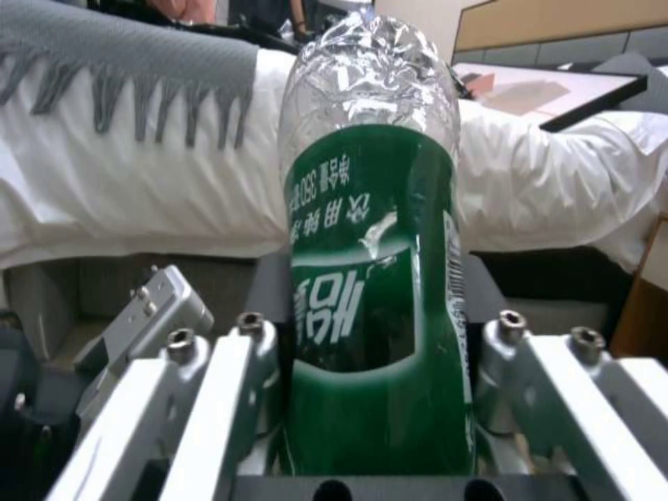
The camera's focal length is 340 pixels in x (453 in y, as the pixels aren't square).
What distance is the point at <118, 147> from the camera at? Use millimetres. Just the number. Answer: 568
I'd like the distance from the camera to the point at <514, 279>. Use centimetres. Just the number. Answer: 91.7
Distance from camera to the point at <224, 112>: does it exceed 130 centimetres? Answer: No.
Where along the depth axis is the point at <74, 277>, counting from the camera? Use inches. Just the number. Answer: 28.7
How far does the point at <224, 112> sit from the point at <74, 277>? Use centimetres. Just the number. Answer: 44.9
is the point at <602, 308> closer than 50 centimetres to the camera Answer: No.
